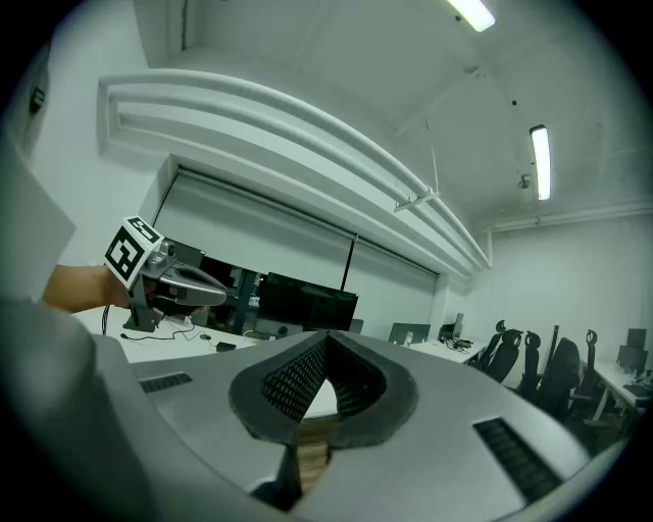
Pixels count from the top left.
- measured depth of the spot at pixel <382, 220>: 1.55 m.
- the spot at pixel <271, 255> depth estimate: 1.28 m.
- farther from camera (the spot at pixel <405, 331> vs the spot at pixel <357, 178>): The spot at pixel <405, 331>.
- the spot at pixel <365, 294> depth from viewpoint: 1.65 m.
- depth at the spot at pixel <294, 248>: 1.37 m.
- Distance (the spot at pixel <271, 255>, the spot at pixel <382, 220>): 1.15 m.
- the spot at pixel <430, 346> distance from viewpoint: 1.59 m.
